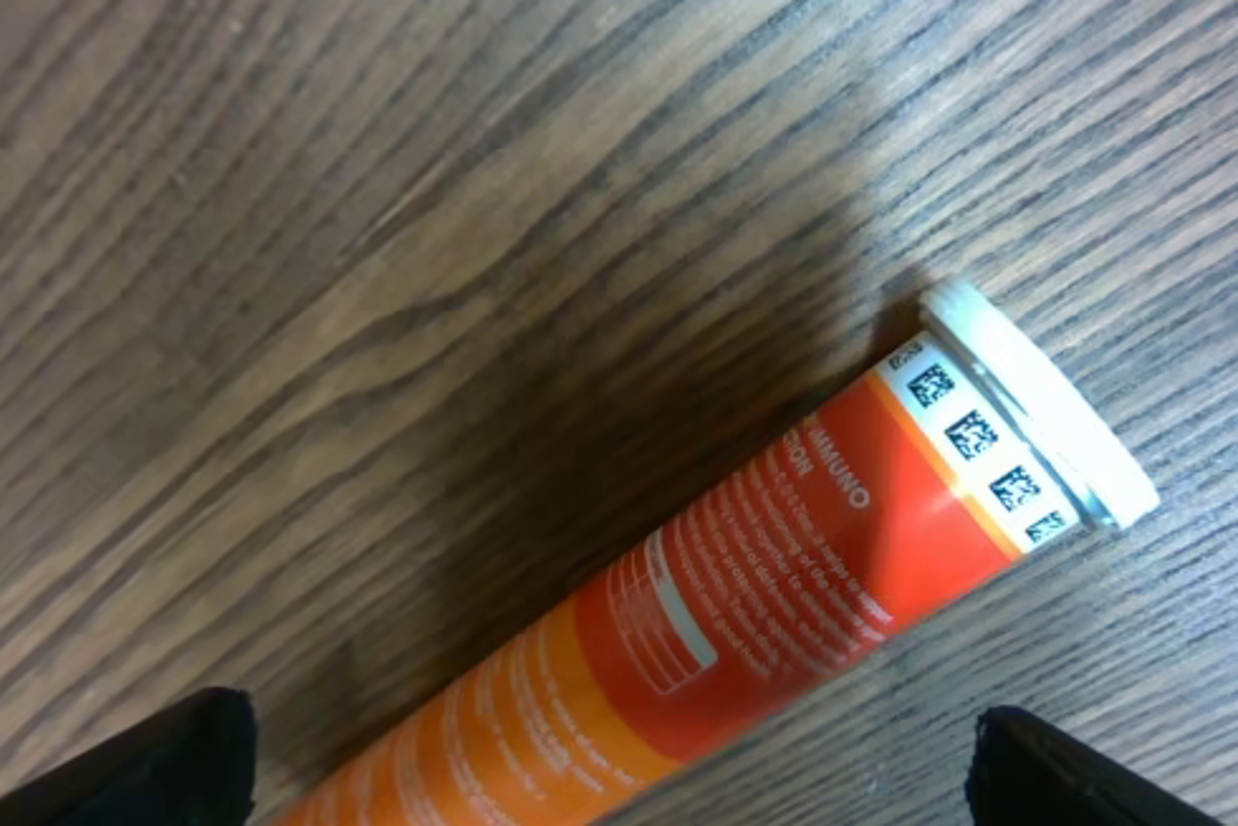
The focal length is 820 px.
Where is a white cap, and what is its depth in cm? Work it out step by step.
Pixel: (1075, 440)
Edges: (942, 286), (1139, 516)
Span in the image = √((1139 - 942)² + (516 - 286)²) = 303 px
Physical span ≈ 3.2 cm
Distance from the camera = focal length × physical span / span in the image = 820 × 3.2 / 303 = 8.7 cm
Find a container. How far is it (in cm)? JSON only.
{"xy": [956, 458], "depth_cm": 8.8}
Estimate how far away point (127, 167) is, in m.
0.12
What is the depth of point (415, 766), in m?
0.12
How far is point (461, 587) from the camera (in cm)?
13.5
